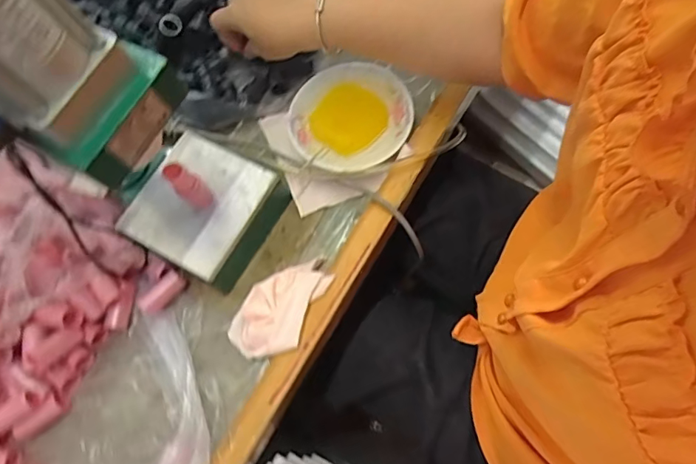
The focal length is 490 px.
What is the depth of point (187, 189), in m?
0.456
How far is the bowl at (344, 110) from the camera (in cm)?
54.1
